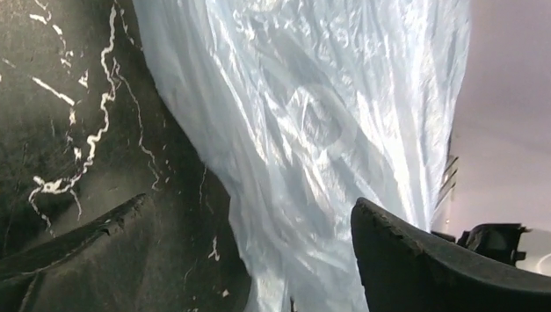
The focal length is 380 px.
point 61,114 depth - 6 inches
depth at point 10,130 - 5 inches
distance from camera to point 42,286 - 3 inches
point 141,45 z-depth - 6 inches
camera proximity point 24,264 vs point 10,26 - point 24,264
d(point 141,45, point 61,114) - 2 inches
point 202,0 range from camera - 6 inches
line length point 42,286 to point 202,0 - 5 inches
